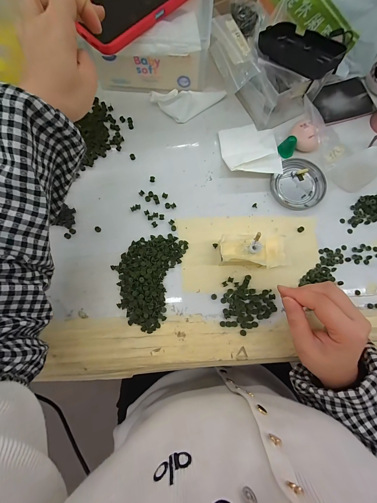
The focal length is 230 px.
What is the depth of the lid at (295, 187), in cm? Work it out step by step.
Endpoints: (270, 184), (326, 184)
True span: about 8.4 cm
Span in the image = 326 - 270 = 56 px
Distance from the camera = focal length * true span / span in the image = 230 * 8.4 / 56 = 34.5 cm
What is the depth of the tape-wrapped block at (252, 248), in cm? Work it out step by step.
Endpoints: (219, 246), (285, 253)
True span: about 8.7 cm
Span in the image = sqrt((285 - 219)^2 + (253 - 246)^2) = 66 px
Distance from the camera = focal length * true span / span in the image = 230 * 8.7 / 66 = 30.3 cm
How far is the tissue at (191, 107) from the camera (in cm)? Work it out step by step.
Endpoints: (151, 93), (225, 95)
True span: about 11.7 cm
Span in the image = sqrt((225 - 151)^2 + (95 - 93)^2) = 74 px
Distance from the camera = focal length * true span / span in the image = 230 * 11.7 / 74 = 36.4 cm
